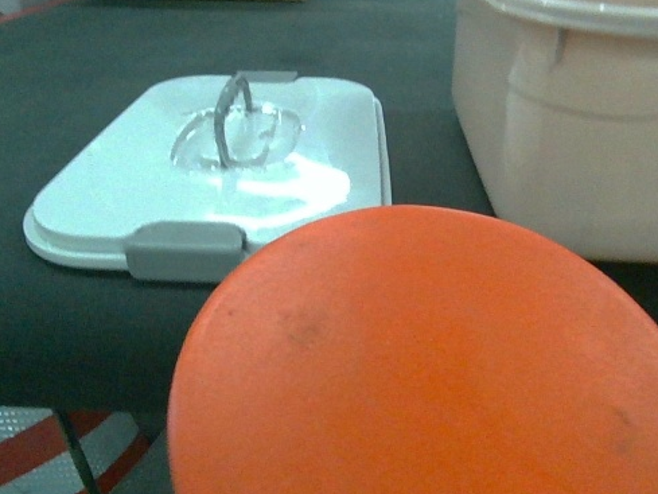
How far does the camera sit from the box @ (604, 102)? Round it. Use a full sentence. Answer: The box @ (604, 102) has a depth from the camera of 24 cm.
How far does the camera sit from the capacitor @ (443, 382)? Round it. Use a full sentence. Answer: The capacitor @ (443, 382) has a depth from the camera of 7 cm.
How far does the camera sit from the spot at pixel (125, 325)? Round it. Use a full sentence. Answer: The spot at pixel (125, 325) has a depth from the camera of 29 cm.
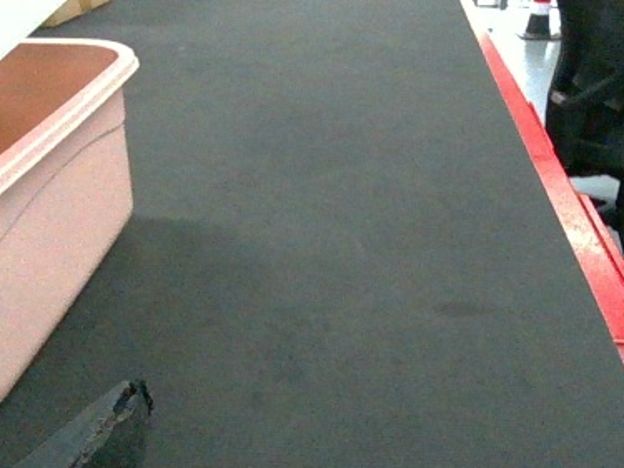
How far does the camera sit from the dark table @ (358, 253)? Round it. Use a full sentence. Answer: The dark table @ (358, 253) has a depth from the camera of 54 cm.
How far does the camera sit from the spot at pixel (498, 375)? Round it. Use a full sentence. Answer: The spot at pixel (498, 375) has a depth from the camera of 41 cm.
How far does the camera sit from the spot at pixel (207, 205)? Round it. Use a full sentence. Answer: The spot at pixel (207, 205) has a depth from the camera of 63 cm.
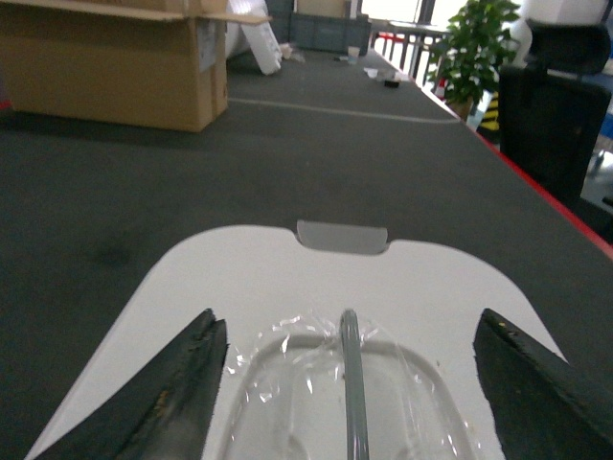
How far does the camera sit from the grey handle @ (351, 384)? Round it. Use a full sentence. Answer: The grey handle @ (351, 384) has a depth from the camera of 14 cm.
How far does the camera sit from the spot at pixel (363, 264)? Round it. Use a full sentence. Answer: The spot at pixel (363, 264) has a depth from the camera of 25 cm.
How far does the camera sit from the spot at pixel (147, 446)? Round it. Use a full sentence. Answer: The spot at pixel (147, 446) has a depth from the camera of 6 cm.
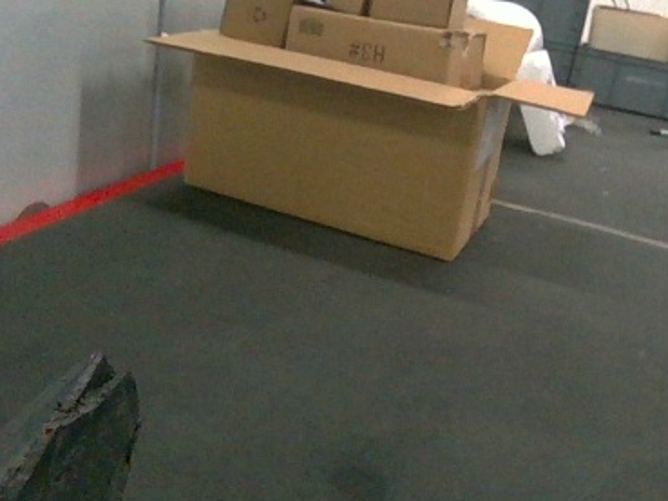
How far does the camera sit from the spot at pixel (136, 122)? Round it. Use a full sentence. Answer: The spot at pixel (136, 122) has a depth from the camera of 120 cm.
How far does the camera sit from the spot at pixel (285, 35)? Round it. Use a full sentence. Answer: The spot at pixel (285, 35) has a depth from the camera of 110 cm.
How far does the camera sit from the spot at pixel (131, 187)? Round it. Use a full sentence. Answer: The spot at pixel (131, 187) has a depth from the camera of 118 cm.
